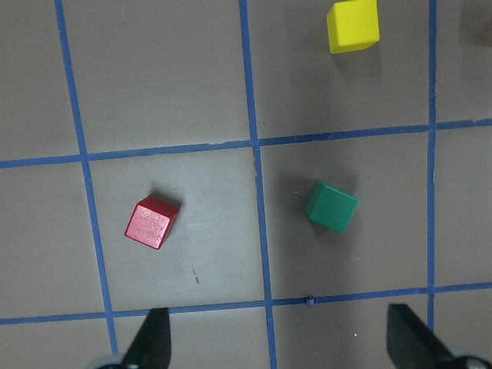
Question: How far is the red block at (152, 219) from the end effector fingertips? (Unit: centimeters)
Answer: 33cm

